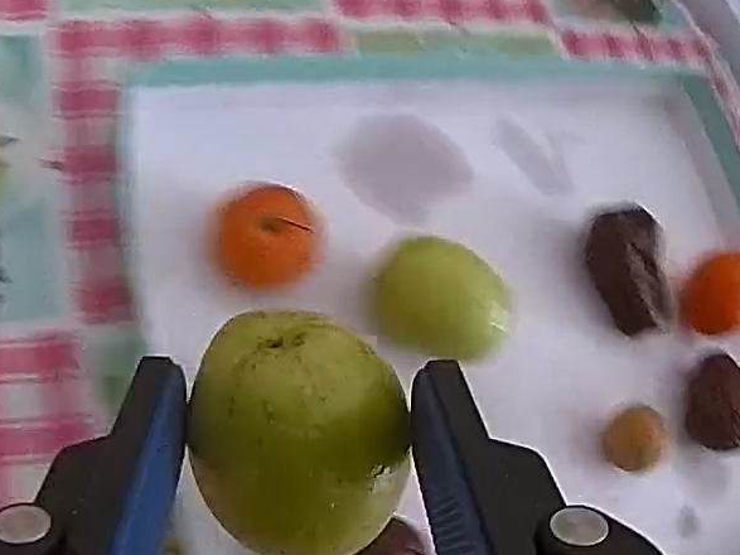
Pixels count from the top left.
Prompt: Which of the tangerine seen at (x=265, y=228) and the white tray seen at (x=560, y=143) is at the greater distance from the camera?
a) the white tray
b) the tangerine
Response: a

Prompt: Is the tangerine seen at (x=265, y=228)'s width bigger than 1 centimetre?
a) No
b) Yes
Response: b

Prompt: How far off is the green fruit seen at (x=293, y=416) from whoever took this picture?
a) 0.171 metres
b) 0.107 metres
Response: b

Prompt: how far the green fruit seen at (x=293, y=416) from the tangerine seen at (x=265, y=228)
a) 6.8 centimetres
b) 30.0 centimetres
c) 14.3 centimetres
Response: c

